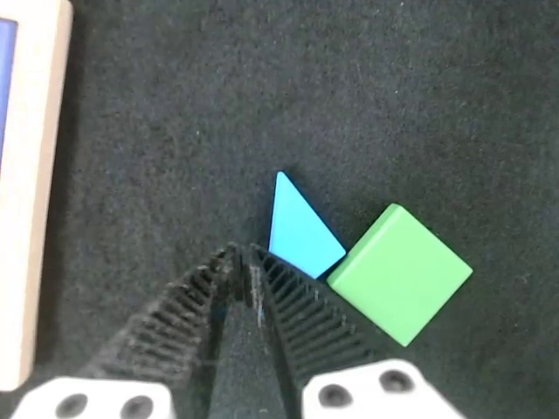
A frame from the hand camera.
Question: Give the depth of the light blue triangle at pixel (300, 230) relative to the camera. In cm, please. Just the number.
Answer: 13.0

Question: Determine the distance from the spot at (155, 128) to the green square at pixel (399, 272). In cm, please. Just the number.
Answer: 9.4

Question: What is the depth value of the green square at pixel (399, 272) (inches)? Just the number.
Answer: 5.3

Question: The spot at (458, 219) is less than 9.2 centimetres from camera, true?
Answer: no

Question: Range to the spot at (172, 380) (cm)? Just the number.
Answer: 8.0

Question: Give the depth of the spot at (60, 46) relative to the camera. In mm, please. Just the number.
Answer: 122

